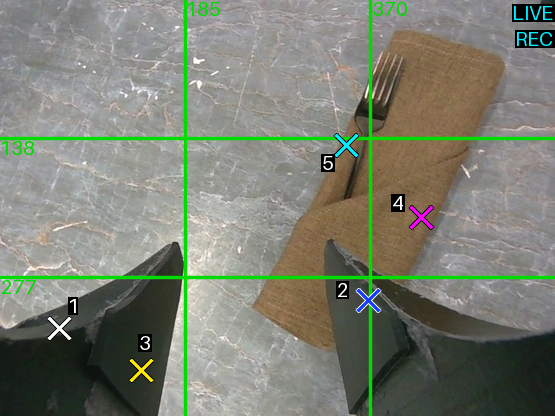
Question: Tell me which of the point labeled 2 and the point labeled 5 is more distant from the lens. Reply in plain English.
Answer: It would be the point labeled 5.

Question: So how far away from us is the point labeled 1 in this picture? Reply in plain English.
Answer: Looks like 2.6 inches.

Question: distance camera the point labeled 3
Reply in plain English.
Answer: It's roughly 3.7 inches from the lens.

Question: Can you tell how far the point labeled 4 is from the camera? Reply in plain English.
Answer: I'd estimate 10.5 inches.

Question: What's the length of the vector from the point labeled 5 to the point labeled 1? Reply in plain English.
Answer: approx 9.9 inches

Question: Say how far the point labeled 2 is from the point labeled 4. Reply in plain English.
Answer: About 7.6 inches.

